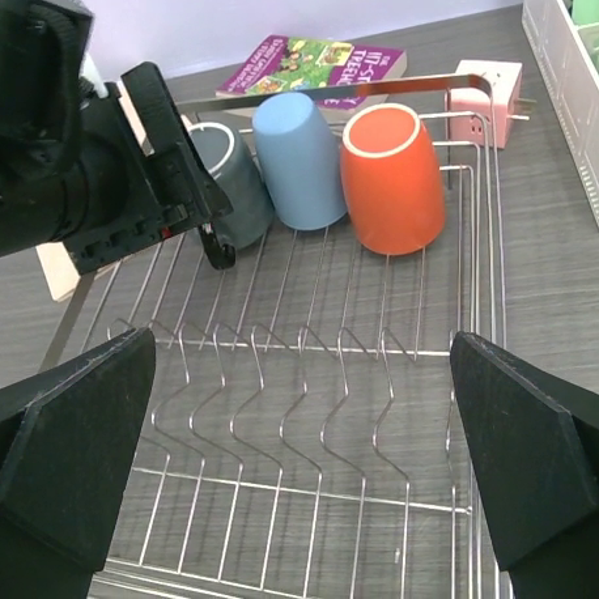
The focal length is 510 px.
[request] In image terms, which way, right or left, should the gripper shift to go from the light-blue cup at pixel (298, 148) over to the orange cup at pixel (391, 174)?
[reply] right
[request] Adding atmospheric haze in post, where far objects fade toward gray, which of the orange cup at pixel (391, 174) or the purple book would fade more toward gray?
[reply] the purple book
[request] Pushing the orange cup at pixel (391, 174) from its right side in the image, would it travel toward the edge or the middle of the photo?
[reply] the middle
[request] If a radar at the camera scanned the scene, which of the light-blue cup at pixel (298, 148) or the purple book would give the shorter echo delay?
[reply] the light-blue cup
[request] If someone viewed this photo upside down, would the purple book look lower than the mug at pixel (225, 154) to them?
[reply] yes
